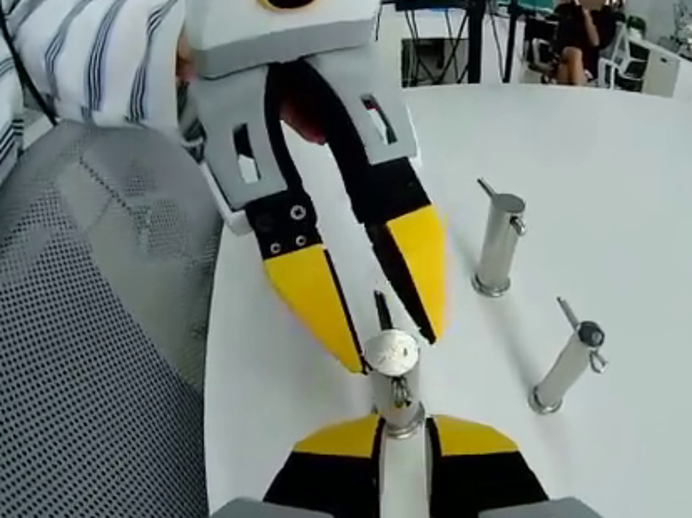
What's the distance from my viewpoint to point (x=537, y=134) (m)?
That's 0.371 m.

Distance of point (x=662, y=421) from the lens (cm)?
Approximately 12.0 cm.

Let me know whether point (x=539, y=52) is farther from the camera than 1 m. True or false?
true

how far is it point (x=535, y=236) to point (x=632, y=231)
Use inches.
Roughly 4.0 in in a straight line.

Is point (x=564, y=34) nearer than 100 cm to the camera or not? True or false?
false

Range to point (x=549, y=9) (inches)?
Roughly 46.5 in.

